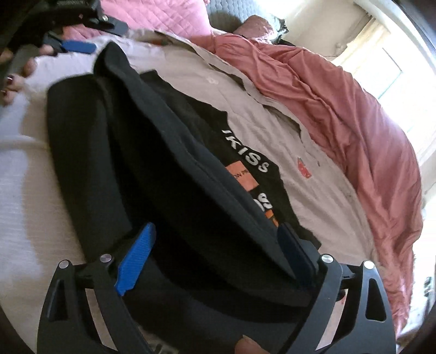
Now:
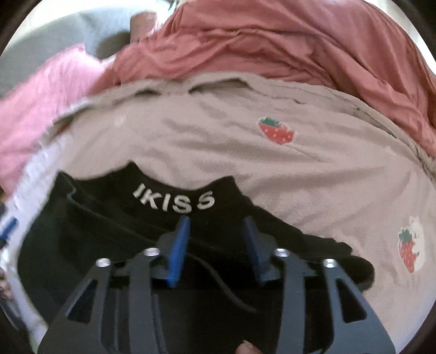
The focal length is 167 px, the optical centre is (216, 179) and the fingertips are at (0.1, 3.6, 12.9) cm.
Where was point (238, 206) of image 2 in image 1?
[276, 182]
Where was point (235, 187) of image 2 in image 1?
[278, 173]
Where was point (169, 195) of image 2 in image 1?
[246, 148]
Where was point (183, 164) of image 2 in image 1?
[251, 142]
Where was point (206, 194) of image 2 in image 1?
[266, 164]
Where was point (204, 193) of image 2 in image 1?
[266, 162]
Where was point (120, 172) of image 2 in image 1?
[216, 112]
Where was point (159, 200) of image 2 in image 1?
[238, 146]
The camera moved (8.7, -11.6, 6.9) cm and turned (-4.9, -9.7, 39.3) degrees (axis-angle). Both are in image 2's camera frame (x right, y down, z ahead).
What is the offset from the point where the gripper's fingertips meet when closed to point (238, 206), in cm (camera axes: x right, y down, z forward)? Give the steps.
Match in image 1: (276, 182)
Lens distortion: small
Corrected for the turn = (276, 182) rotated by (4.9, 9.7, -39.3) degrees = (291, 116)
Shift in y = 116 - 206 = -90 px
Pixels from centre = 116 - 179 = -63 px
Depth = (focal length · move down - pixels from centre · move ahead) / shift = (167 · (-11.6) - (-63) · 6.9) / (-90) = (-1937.2 - (-434.7)) / (-90) = -1502.5 / (-90) = 16.7 cm
Right of the camera = (x - centre x) · depth / focal length = (238 - 216) · 16.7 / 167 = 2.2 cm
Down from the camera = (y - centre y) · depth / focal length = (206 - 179) · 16.7 / 167 = 2.7 cm
From the fingertips = (right, down, depth) - fingertips = (2.2, 2.7, 16.7) - (0.1, 3.6, 12.9) = (2.1, -0.9, 3.8) cm
Is that point where the fingertips would close? no
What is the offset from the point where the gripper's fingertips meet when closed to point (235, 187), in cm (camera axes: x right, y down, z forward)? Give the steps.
Match in image 1: (278, 173)
Lens distortion: small
Corrected for the turn = (278, 173) rotated by (4.9, 9.7, -39.3) degrees = (287, 107)
Shift in y = 107 - 187 = -80 px
Pixels from centre = 107 - 179 = -72 px
Depth = (focal length · move down - pixels from centre · move ahead) / shift = (167 · (-11.6) - (-72) · 6.9) / (-80) = (-1937.2 - (-496.8)) / (-80) = -1440.4 / (-80) = 18.0 cm
Right of the camera = (x - centre x) · depth / focal length = (235 - 216) · 18.0 / 167 = 2.0 cm
Down from the camera = (y - centre y) · depth / focal length = (187 - 179) · 18.0 / 167 = 0.9 cm
From the fingertips = (right, down, depth) - fingertips = (2.0, 0.9, 18.0) - (0.1, 3.6, 12.9) = (1.9, -2.7, 5.1) cm
Is that point where the fingertips would close? no
